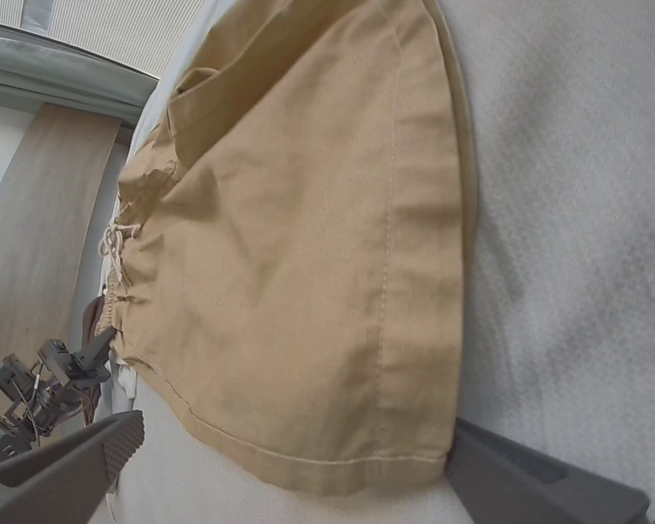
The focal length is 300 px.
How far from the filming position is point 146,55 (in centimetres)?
94.1

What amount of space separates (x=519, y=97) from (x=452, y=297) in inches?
2.48

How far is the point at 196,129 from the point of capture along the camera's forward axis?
18.7 cm

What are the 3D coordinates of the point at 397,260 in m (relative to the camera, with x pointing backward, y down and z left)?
(-0.084, 0.000, -0.020)

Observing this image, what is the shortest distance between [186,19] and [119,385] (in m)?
1.242

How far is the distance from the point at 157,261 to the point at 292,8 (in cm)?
28.3

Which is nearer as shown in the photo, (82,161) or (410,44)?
(410,44)

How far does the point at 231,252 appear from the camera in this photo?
0.185 metres

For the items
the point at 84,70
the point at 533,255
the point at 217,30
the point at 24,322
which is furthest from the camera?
the point at 84,70

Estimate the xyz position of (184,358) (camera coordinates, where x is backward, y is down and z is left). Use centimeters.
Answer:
(-21.1, 7.7, 11.2)

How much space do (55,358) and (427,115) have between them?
458 millimetres

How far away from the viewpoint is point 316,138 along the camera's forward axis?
132mm

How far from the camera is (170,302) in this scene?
0.841 feet

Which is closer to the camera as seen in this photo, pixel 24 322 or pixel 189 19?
pixel 24 322

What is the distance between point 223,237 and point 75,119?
4.573 feet

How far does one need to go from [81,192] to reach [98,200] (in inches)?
3.36

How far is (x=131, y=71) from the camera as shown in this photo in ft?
3.063

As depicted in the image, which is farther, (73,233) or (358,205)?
(73,233)

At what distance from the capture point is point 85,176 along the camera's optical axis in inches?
35.68

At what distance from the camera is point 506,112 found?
7.8 centimetres

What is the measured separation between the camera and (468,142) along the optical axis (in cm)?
8.3

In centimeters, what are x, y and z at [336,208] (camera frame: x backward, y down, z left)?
(-11.2, -2.0, -0.4)

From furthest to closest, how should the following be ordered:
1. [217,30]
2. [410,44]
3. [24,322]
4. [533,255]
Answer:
[24,322], [217,30], [410,44], [533,255]
